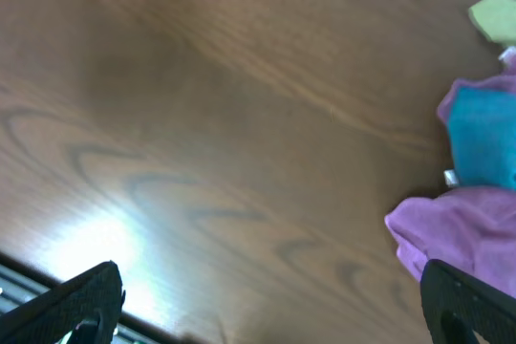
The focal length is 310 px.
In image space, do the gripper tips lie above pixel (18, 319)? yes
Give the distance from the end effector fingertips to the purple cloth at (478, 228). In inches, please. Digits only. 16.9
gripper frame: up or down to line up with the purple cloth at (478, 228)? down
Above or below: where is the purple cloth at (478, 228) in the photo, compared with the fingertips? above
